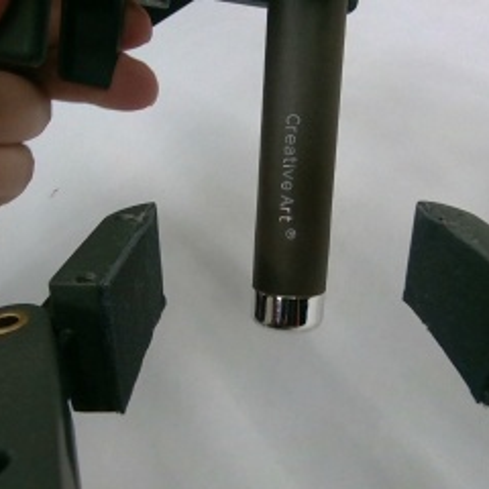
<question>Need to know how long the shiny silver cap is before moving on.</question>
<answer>Approximately 1.6 centimetres.</answer>
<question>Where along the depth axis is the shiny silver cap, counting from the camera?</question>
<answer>Approximately 10.4 centimetres.</answer>
